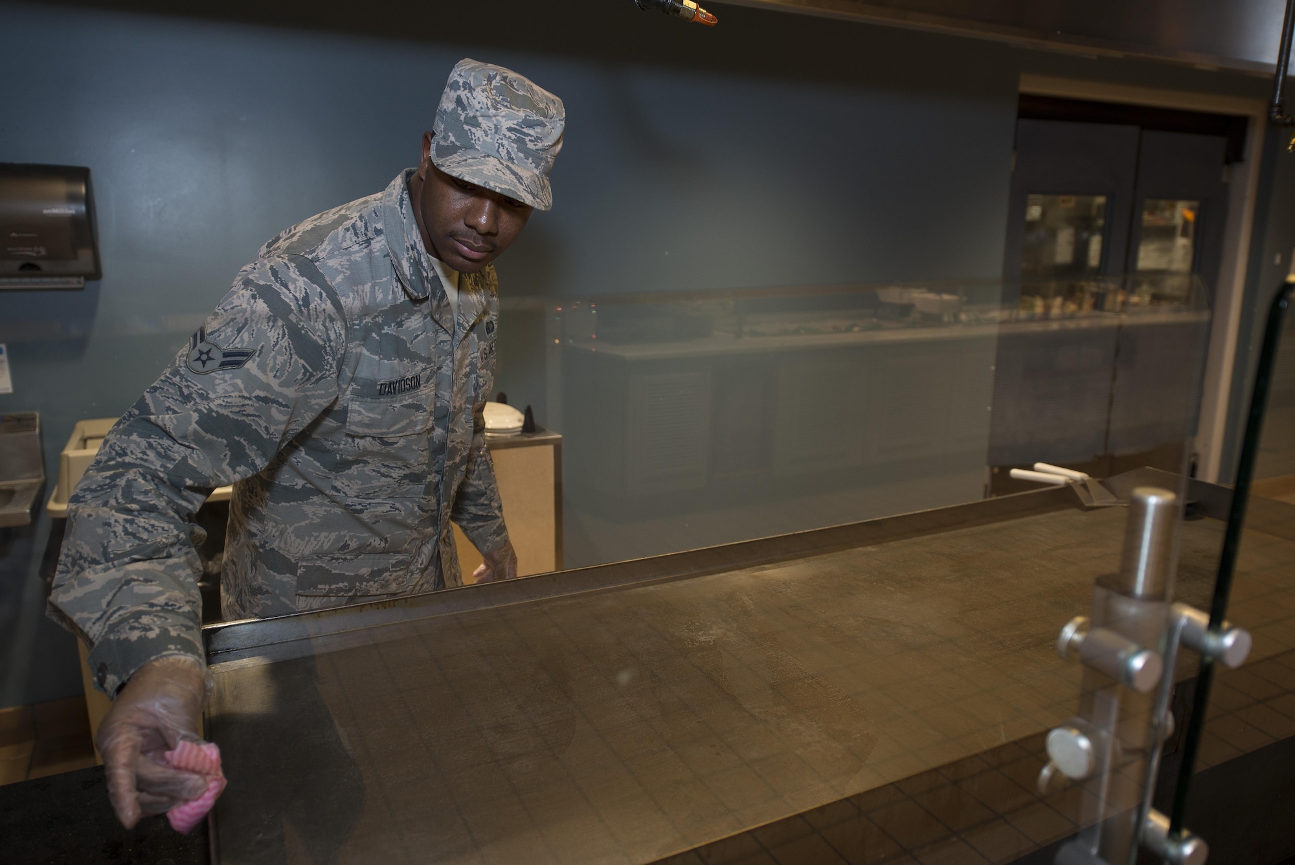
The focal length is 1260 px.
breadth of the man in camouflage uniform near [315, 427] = 51 centimetres
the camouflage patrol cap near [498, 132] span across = 17 centimetres
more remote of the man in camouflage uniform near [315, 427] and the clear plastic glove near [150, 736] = the man in camouflage uniform
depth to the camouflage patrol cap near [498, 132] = 163 centimetres
